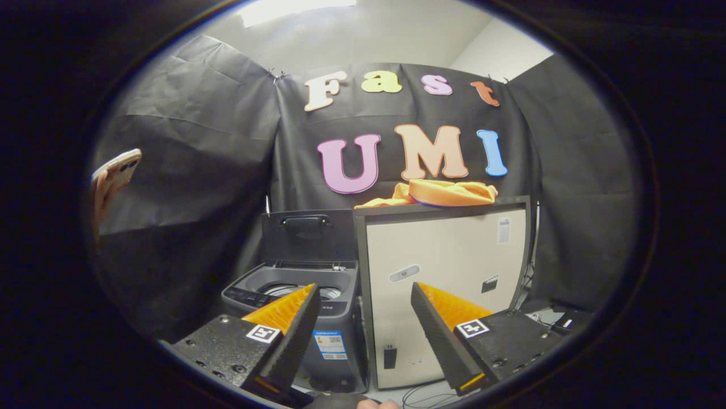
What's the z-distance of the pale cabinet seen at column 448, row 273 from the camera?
roughly 11.7 in

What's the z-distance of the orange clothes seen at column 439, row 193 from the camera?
roughly 10.8 in

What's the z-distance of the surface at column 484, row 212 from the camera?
roughly 11.3 in

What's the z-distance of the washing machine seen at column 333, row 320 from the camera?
roughly 12.3 in

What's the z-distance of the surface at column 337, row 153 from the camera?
roughly 32.1 in

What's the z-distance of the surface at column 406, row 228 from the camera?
roughly 11.6 in

